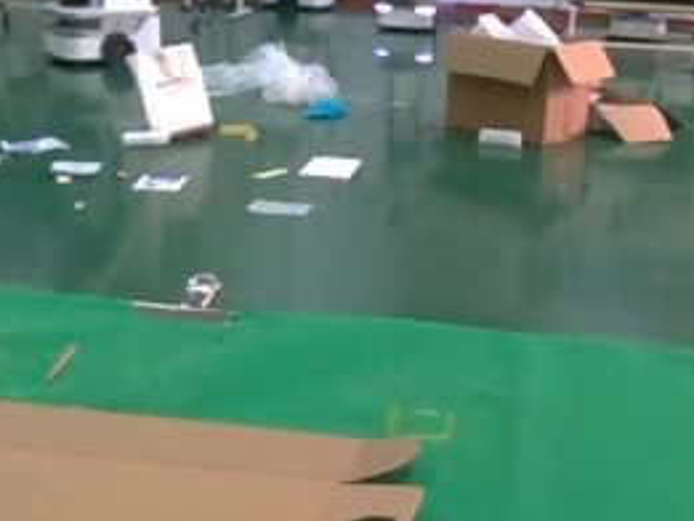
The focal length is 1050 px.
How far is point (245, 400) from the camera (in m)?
0.645
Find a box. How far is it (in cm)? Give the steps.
Location: (530, 89)
Edges: (447, 83), (592, 97)
Size in pixels = √((592 − 447)² + (97 − 83)²) = 146 px
Physical size ≈ 59.1 cm
Distance = focal length × physical size ÷ size in pixels = 1050 × 59.1 ÷ 146 = 425.0 cm
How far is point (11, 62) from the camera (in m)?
4.696
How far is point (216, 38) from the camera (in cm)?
521.1
